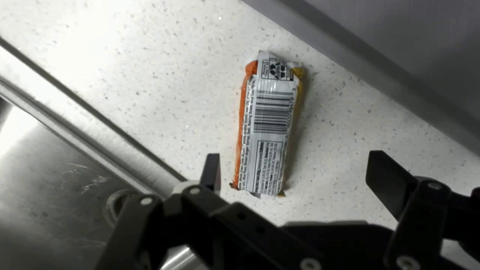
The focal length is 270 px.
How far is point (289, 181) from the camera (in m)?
0.25
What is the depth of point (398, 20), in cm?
18.1
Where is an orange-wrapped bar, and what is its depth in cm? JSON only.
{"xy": [267, 131], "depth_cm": 19.8}
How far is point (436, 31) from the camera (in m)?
0.18
